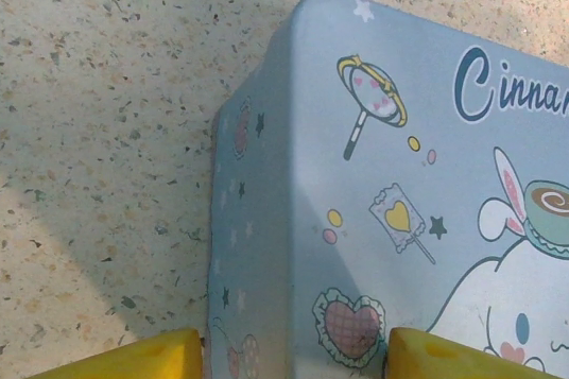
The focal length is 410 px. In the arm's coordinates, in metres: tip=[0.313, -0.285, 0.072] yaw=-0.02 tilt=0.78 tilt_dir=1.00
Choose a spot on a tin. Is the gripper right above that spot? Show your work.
Tin: pixel (392, 213)
Going straight down, the gripper lands at: (291, 352)
Error right in the image ≈ 0.023 m
Error up in the image ≈ 0.032 m
Image right, in the arm's axes = (cos(yaw), sin(yaw)) = (cos(-0.02), sin(-0.02)) = (1.000, -0.020)
Image up, in the arm's axes = (-sin(yaw), cos(yaw)) = (0.020, 1.000)
Move = error right * image right + error up * image up = 0.023 * (1.000, -0.020) + 0.032 * (0.020, 1.000) = (0.024, 0.032) m
Target = tip + move = (0.313, -0.285) + (0.024, 0.032) = (0.337, -0.253) m
Length of the move = sqrt(0.024^2 + 0.032^2) = 0.040 m
Lined up (within 0.02 m)? 0.040 >= 0.02, so no
